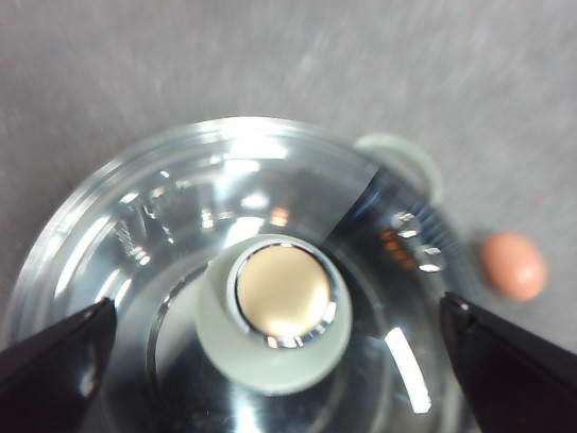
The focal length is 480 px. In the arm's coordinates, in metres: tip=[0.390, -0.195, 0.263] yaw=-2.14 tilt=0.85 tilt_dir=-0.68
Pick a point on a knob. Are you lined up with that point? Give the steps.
Knob: at (283, 310)
Where the gripper would land if it went straight down: (257, 368)
Error right in the picture ≈ 0.008 m
Error up in the picture ≈ 0.018 m
Picture right, in the arm's axes = (cos(yaw), sin(yaw)) = (cos(-2.14), sin(-2.14)) = (-0.539, -0.842)
Picture up, in the arm's axes = (-sin(yaw), cos(yaw)) = (0.842, -0.539)
Move = error right · picture right + error up · picture up = 0.008 · (-0.539, -0.842) + 0.018 · (0.842, -0.539) = (0.011, -0.016) m
Goal = tip + move = (0.390, -0.195) + (0.011, -0.016) = (0.401, -0.211) m
Length of the move = √(0.011² + (-0.016)²) = 0.019 m
Lined up (within 0.02 m)? 0.019 < 0.02, so yes
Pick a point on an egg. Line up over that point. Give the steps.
Egg: at (513, 266)
Where the gripper would land if it went straight down: (257, 368)
Error right in the picture ≈ 0.219 m
Error up in the picture ≈ 0.108 m
Picture right, in the arm's axes = (cos(yaw), sin(yaw)) = (cos(-2.14), sin(-2.14)) = (-0.539, -0.842)
Picture up, in the arm's axes = (-sin(yaw), cos(yaw)) = (0.842, -0.539)
Move = error right · picture right + error up · picture up = 0.219 · (-0.539, -0.842) + 0.108 · (0.842, -0.539) = (-0.027, -0.243) m
Goal = tip + move = (0.390, -0.195) + (-0.027, -0.243) = (0.363, -0.438) m
Length of the move = √((-0.027)² + (-0.243)²) = 0.244 m
Lined up before the move (within 0.02 m)? 0.244 ≥ 0.02, so no
